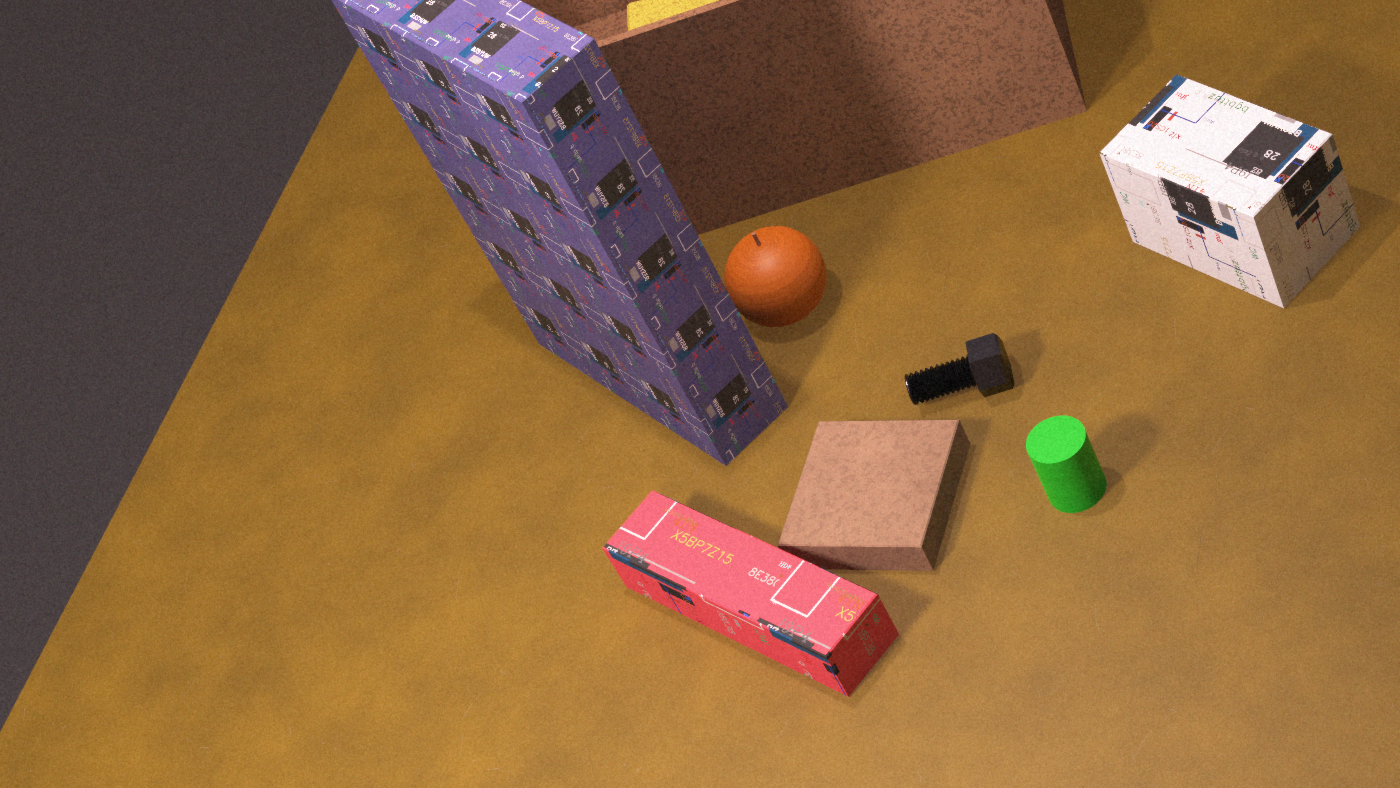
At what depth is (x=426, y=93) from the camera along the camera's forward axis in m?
1.682

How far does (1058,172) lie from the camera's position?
182.9 centimetres

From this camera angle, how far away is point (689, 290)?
66.46 inches

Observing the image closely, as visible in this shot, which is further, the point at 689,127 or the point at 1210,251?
the point at 689,127

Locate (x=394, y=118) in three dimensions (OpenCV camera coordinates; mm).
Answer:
(-221, -199, 2119)

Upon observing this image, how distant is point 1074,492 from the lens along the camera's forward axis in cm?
163.0

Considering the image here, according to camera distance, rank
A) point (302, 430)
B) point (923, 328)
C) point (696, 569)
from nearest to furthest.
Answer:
point (696, 569), point (923, 328), point (302, 430)

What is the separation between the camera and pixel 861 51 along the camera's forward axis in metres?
1.812

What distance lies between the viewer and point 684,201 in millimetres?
1893

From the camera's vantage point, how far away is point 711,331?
1712 millimetres

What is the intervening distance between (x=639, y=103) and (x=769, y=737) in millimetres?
435

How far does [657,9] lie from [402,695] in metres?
0.495

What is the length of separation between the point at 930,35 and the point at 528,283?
29.1 centimetres

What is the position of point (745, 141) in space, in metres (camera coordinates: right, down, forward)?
(0.029, -0.160, 1.859)

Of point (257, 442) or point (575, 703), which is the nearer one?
point (575, 703)

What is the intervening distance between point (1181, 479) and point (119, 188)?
6.686 ft

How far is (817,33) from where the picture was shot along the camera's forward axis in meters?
1.800
